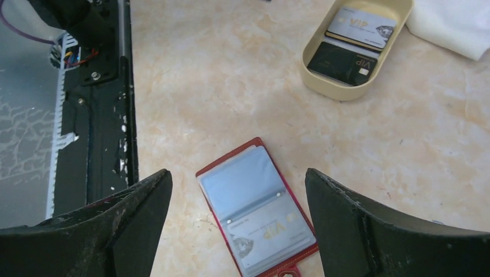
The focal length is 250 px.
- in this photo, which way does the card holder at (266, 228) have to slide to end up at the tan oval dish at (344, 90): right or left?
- right
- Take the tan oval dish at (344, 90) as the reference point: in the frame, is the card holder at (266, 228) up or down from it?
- down
